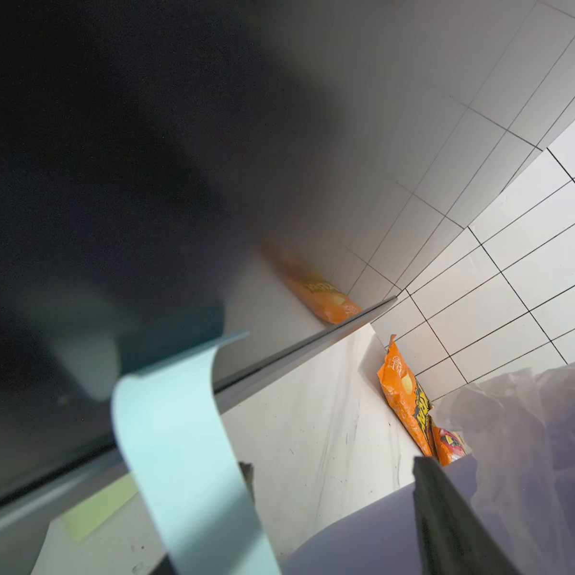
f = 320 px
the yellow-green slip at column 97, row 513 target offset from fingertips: Left: 14.1 cm / down: 12.6 cm / forward: 6.1 cm
